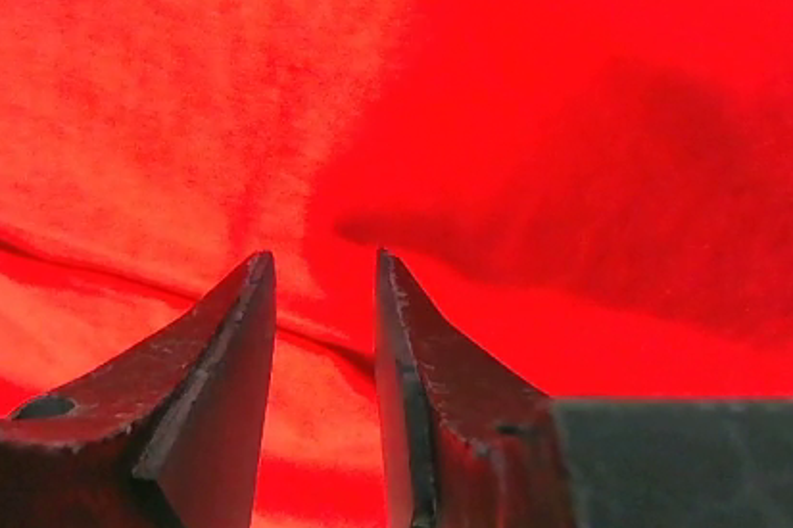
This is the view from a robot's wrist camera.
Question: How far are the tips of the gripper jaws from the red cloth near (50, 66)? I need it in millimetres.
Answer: 76

